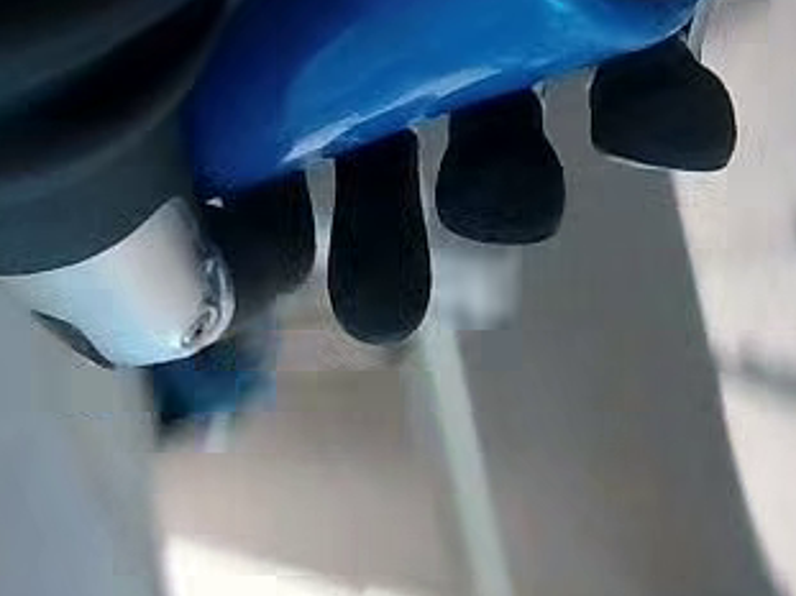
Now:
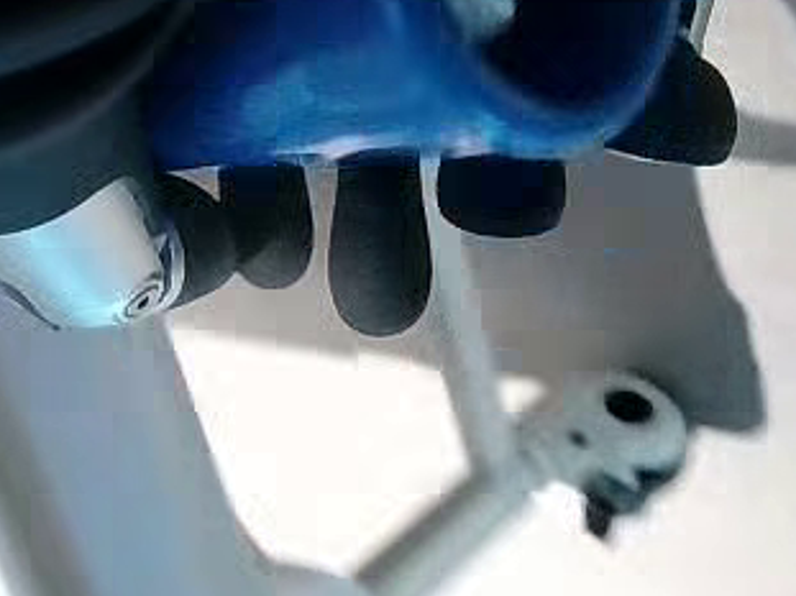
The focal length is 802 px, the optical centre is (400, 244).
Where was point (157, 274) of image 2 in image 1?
on the gripper
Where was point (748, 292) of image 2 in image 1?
[786, 556]
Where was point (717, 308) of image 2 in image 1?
[755, 571]
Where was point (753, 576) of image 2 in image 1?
out of view
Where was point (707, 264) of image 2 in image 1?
[740, 523]
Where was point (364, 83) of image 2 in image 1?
on the gripper
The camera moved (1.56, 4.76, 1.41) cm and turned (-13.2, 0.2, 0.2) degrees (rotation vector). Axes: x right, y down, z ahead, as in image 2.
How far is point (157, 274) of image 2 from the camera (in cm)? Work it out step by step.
In image 1: it moves with the camera, so can't triangulate
Estimated depth ~ 10.8 cm
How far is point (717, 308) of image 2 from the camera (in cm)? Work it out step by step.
In image 1: (755, 571)
Lens distortion: small
Without the rotation = (755, 571) rotated by (13.2, -0.2, -0.2) degrees = (730, 369)
Shift in y = 369 - 308 = 61 px
Pixels from centre = 369 - 244 = 125 px
Depth = (focal length * move down - pixels from centre * move ahead) / shift = (802 * 4.76 - 125 * 1.41) / 61 = (3817.52 - 176.25) / 61 = 3641.27 / 61 = 59.7 cm
